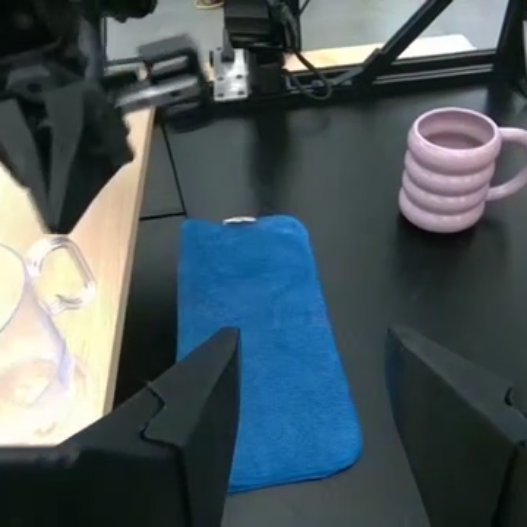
**Question:** To nudge the lilac mug at (454, 136) with the gripper, which way should the gripper head, right or left, from the camera's view? Answer in JSON.
**Answer:** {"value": "right"}

**Question:** To get the handle at (517, 136) out of the picture by the longest sideways route, do I slide it right or left? Answer in JSON.
**Answer:** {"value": "left"}

**Question:** Would a gripper entering from the right border of the photo reach the handle at (517, 136) sooner than one entering from the left border? Answer in JSON.
**Answer:** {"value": "yes"}

**Question:** If only the left half of the picture were blacked out, would the lilac mug at (454, 136) be mostly blacked out too? Answer in JSON.
**Answer:** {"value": "no"}

